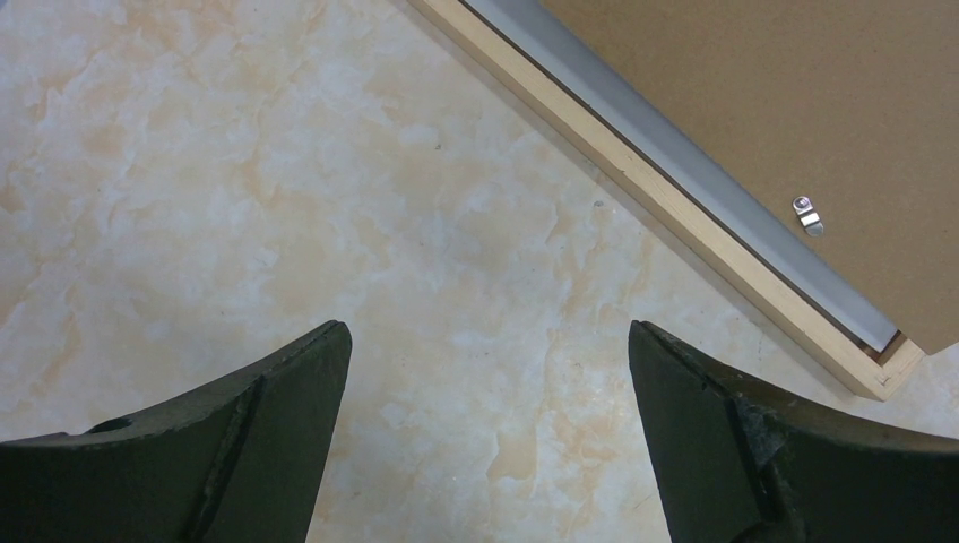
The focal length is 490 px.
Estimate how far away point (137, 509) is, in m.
0.060
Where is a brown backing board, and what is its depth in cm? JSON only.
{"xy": [804, 87], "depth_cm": 22.7}
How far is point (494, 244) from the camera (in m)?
0.311
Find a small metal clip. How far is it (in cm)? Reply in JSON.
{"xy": [810, 221], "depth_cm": 26.5}
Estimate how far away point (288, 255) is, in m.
0.315
